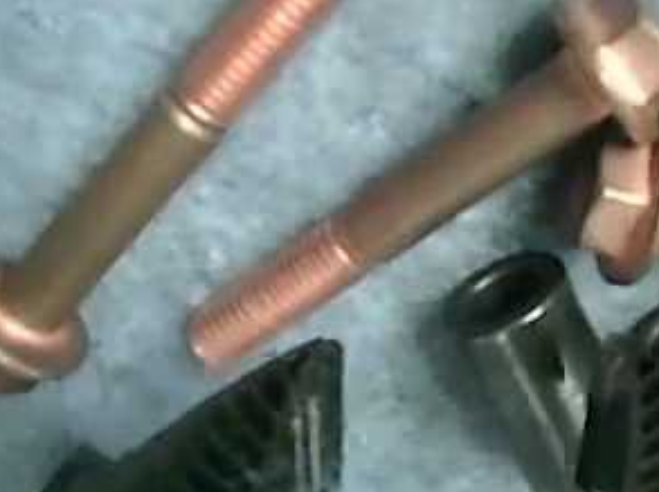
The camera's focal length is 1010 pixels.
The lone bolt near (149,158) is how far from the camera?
127 mm
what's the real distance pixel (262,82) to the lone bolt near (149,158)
17 mm
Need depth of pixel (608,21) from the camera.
111 mm
